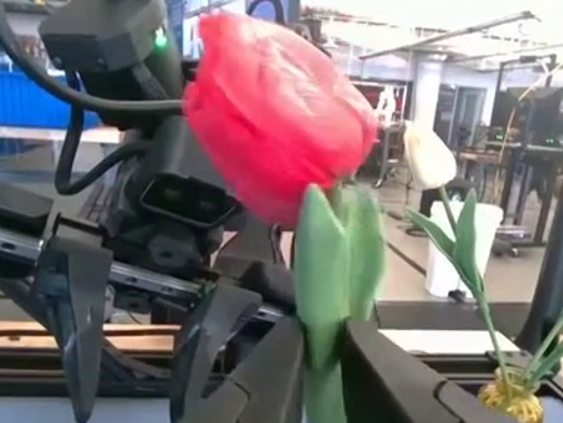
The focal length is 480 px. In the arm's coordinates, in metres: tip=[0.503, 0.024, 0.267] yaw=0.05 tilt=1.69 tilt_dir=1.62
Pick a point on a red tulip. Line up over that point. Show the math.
Red tulip: at (279, 114)
Where the gripper would land: (325, 341)
Offset right in the image ≈ -0.013 m
Offset up in the image ≈ 0.006 m
Image right, in the arm's axes = (cos(yaw), sin(yaw)) = (cos(0.05), sin(0.05)) = (0.999, 0.050)
Image up, in the arm's axes = (-sin(yaw), cos(yaw)) = (-0.050, 0.999)
Move = offset right × image right + offset up × image up = -0.013 × (0.999, 0.050) + 0.006 × (-0.050, 0.999) = (-0.013, 0.005) m
Target = tip + move = (0.503, 0.024) + (-0.013, 0.005) = (0.490, 0.029) m
Distance to move = √((-0.013)² + 0.005²) = 0.014 m
Lined up to begin with (within 0.02 m)? 0.014 < 0.02, so yes
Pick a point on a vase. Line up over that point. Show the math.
Vase: at (509, 397)
Where the gripper would land: (325, 341)
Offset right in the image ≈ 0.193 m
Offset up in the image ≈ 0.261 m (measured in the arm's xy plane; from this camera angle, the point appears below the landing spot)
Image right, in the arm's axes = (cos(yaw), sin(yaw)) = (cos(0.05), sin(0.05)) = (0.999, 0.050)
Image up, in the arm's axes = (-sin(yaw), cos(yaw)) = (-0.050, 0.999)
Move = offset right × image right + offset up × image up = 0.193 × (0.999, 0.050) + 0.261 × (-0.050, 0.999) = (0.180, 0.270) m
Target = tip + move = (0.503, 0.024) + (0.180, 0.270) = (0.683, 0.294) m
Distance to move = √(0.180² + 0.270²) = 0.324 m
Lined up to begin with (within 0.02 m)? 0.324 ≥ 0.02, so no
